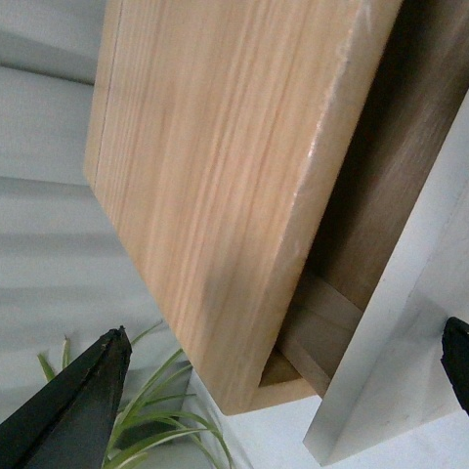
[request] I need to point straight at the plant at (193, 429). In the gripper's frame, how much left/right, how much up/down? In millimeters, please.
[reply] Shift 64 mm left and 378 mm down.
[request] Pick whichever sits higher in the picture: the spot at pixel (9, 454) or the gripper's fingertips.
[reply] In the picture, the gripper's fingertips appear higher than the spot at pixel (9, 454).
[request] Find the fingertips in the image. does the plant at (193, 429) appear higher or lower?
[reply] The plant at (193, 429) is lower in the image.
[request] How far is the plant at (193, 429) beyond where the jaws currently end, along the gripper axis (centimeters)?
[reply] About 22 cm.
